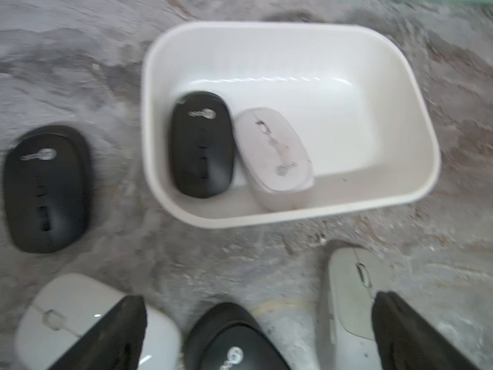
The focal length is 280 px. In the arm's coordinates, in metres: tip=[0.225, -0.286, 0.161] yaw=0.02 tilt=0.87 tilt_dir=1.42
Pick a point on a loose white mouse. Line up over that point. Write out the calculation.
Loose white mouse: at (64, 320)
Spot straight below the gripper: (224, 280)
Error right in the picture ≈ -0.114 m
Error up in the picture ≈ -0.024 m
Picture right, in the arm's axes = (cos(yaw), sin(yaw)) = (cos(0.02), sin(0.02)) = (1.000, 0.020)
Picture up, in the arm's axes = (-sin(yaw), cos(yaw)) = (-0.020, 1.000)
Move = error right × picture right + error up × picture up = -0.114 × (1.000, 0.020) + (-0.024) × (-0.020, 1.000) = (-0.114, -0.026) m
Target = tip + move = (0.225, -0.286) + (-0.114, -0.026) = (0.111, -0.312) m
Length of the move = √((-0.114)² + (-0.026)²) = 0.117 m
Lined up before the move (within 0.02 m)? 0.117 ≥ 0.02, so no
